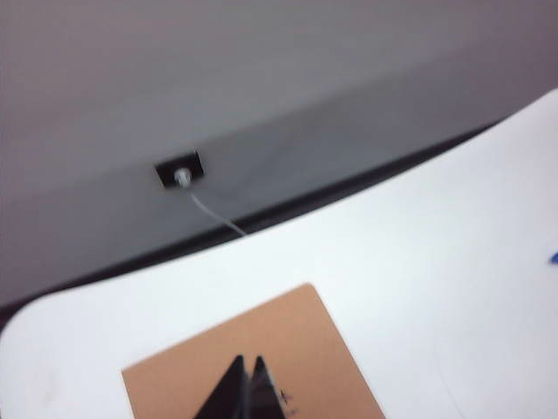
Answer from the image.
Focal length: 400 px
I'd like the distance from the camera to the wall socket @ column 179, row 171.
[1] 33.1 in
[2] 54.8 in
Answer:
[1] 33.1 in
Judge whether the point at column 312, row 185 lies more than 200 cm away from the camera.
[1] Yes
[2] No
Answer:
[2] No
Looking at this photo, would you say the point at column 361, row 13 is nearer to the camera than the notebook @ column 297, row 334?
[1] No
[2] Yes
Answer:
[1] No
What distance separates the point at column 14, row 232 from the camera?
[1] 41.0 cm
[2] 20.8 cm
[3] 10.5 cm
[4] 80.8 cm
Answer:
[4] 80.8 cm
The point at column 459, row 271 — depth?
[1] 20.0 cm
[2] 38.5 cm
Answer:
[2] 38.5 cm
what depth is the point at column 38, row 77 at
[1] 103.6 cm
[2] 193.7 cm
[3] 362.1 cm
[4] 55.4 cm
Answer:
[4] 55.4 cm
